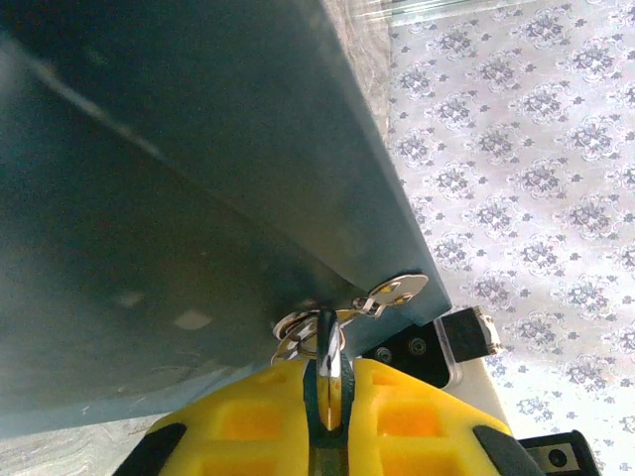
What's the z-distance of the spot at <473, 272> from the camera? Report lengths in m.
0.622 m
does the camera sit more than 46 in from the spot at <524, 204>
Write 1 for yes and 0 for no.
0
